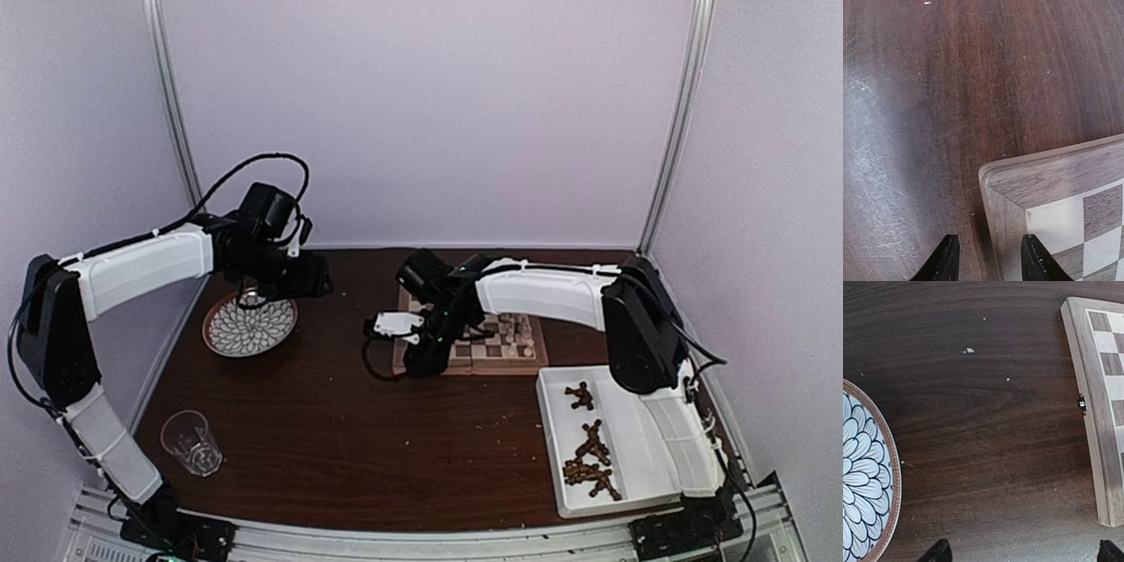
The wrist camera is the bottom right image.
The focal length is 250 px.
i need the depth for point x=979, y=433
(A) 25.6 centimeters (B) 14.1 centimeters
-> (A) 25.6 centimeters
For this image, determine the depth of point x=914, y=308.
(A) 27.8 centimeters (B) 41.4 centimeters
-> (A) 27.8 centimeters
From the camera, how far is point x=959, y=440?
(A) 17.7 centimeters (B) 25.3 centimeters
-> (B) 25.3 centimeters
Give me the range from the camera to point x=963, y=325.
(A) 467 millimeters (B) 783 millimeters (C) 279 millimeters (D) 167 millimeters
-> (C) 279 millimeters
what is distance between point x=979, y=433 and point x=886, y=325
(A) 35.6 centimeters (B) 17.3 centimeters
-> (B) 17.3 centimeters
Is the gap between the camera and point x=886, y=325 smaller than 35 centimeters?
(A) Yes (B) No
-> (A) Yes
